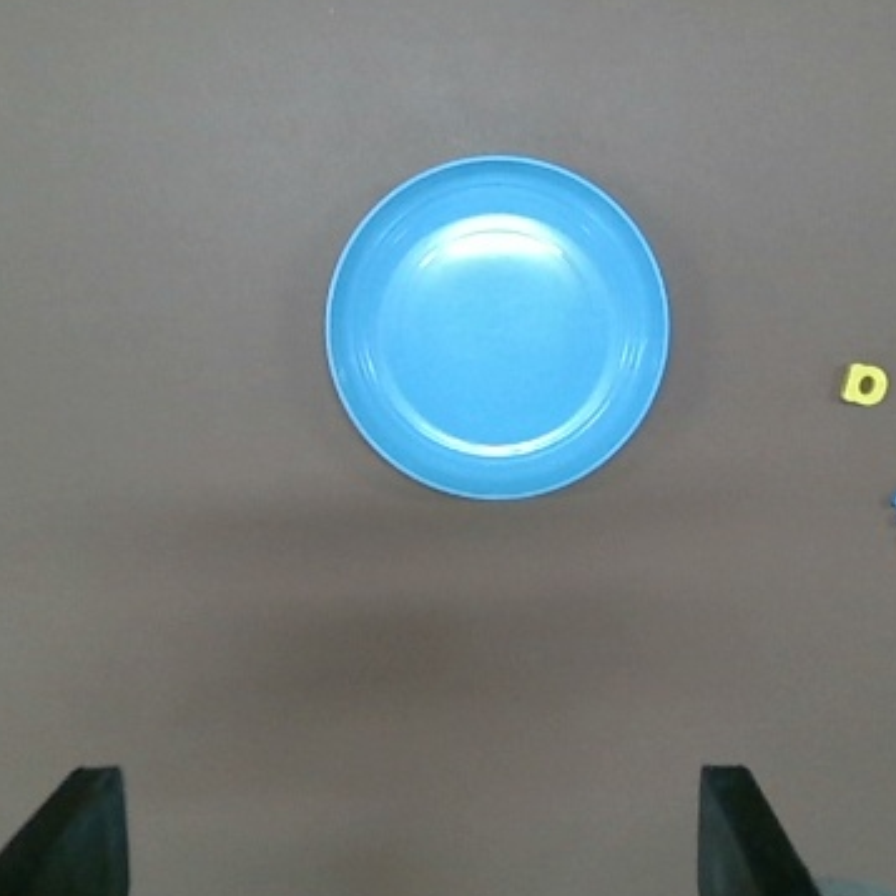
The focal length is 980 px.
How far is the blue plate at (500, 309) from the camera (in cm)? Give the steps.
True size ≈ 19.7 cm
Opposite edges: (498, 156), (498, 498)
Size in the image = 498 − 156 = 342 px
Depth = focal length × true size / size in the image = 980 × 19.7 / 342 = 56.5 cm
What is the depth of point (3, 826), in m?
0.61
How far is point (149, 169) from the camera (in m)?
0.56
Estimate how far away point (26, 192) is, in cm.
56.1
